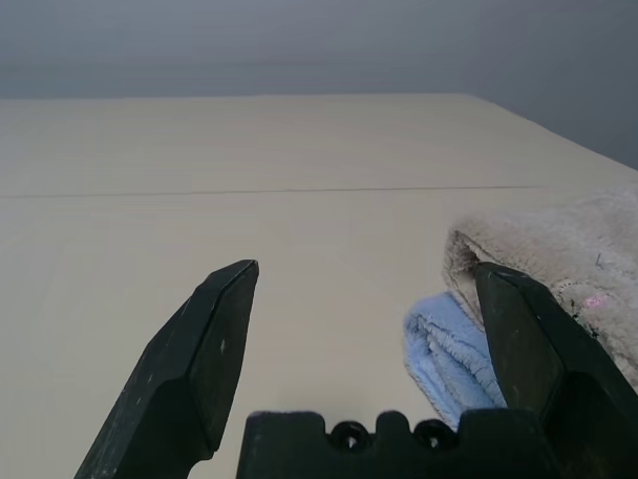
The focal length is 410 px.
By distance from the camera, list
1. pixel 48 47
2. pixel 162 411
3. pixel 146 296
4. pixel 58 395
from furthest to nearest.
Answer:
pixel 48 47, pixel 146 296, pixel 58 395, pixel 162 411

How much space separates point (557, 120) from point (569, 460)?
1088 millimetres

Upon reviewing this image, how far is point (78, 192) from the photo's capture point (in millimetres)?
431

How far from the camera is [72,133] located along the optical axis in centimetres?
65.6

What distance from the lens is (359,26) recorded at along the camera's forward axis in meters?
0.821

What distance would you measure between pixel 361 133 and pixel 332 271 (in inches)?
15.03

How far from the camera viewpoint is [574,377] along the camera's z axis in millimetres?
74

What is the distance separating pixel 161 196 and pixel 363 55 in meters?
0.603

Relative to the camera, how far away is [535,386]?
8.4cm

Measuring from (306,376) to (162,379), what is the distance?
0.138m

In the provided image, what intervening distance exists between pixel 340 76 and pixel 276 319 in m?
0.740

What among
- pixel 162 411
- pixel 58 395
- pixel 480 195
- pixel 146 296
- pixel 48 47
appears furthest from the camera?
pixel 48 47

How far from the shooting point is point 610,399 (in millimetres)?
68

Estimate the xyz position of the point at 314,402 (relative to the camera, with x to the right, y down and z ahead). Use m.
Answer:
(-0.002, 0.074, 0.188)

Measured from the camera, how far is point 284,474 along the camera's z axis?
5.7 centimetres

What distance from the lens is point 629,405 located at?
67 mm

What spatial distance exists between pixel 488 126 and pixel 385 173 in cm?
31.6

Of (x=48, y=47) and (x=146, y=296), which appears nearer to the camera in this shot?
(x=146, y=296)

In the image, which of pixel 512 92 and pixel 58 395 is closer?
pixel 58 395

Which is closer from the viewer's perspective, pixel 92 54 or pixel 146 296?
pixel 146 296

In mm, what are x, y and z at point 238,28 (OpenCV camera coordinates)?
(-158, -414, 807)

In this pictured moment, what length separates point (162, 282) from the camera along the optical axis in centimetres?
27.7

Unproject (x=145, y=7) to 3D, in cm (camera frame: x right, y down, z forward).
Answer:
(-33.0, -44.0, 77.6)
